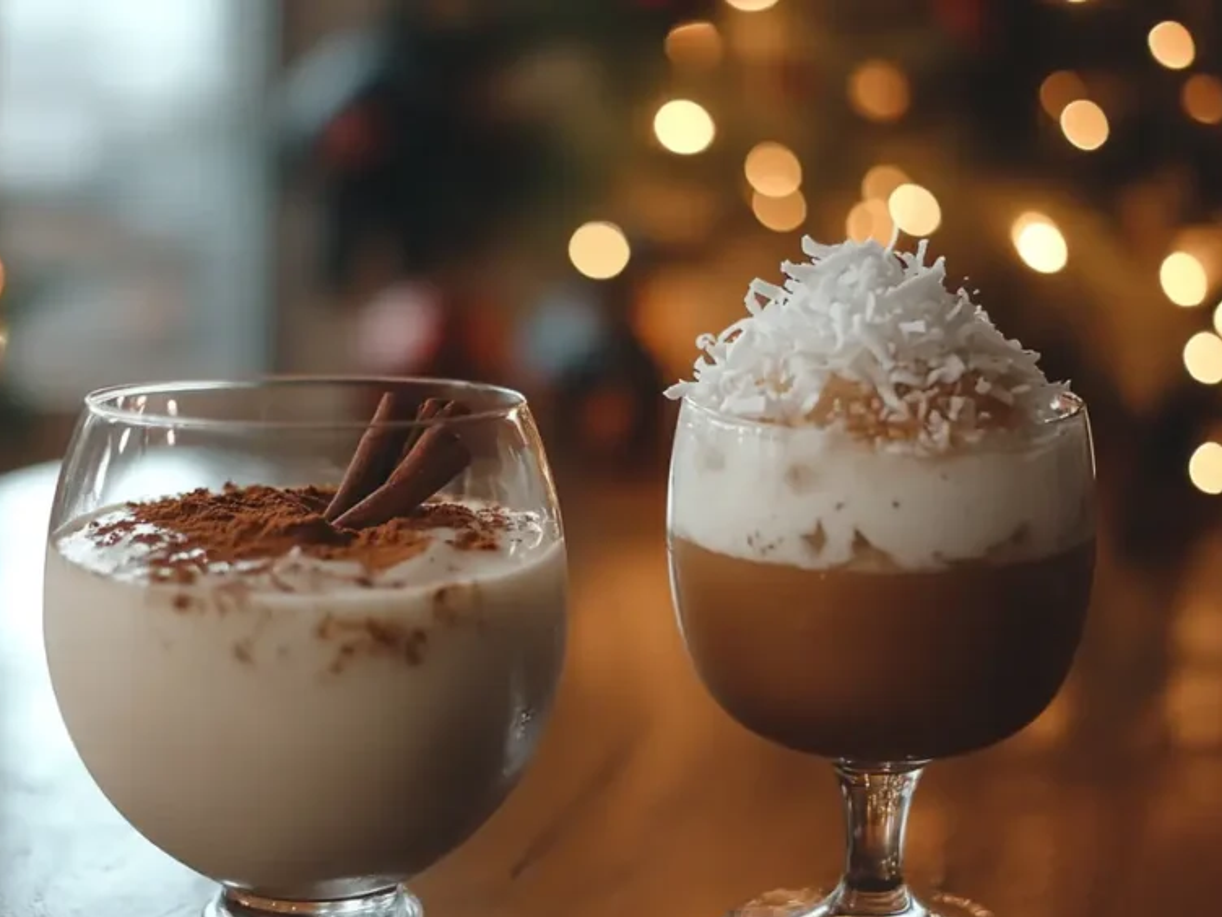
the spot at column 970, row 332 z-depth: 0.60 m
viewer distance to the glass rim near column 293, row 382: 0.65 m
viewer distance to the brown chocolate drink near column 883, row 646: 0.60 m
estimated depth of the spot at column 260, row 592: 0.58 m
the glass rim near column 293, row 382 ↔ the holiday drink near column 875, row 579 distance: 0.14 m
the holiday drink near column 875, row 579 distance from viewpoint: 0.59 m
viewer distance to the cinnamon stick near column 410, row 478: 0.60 m
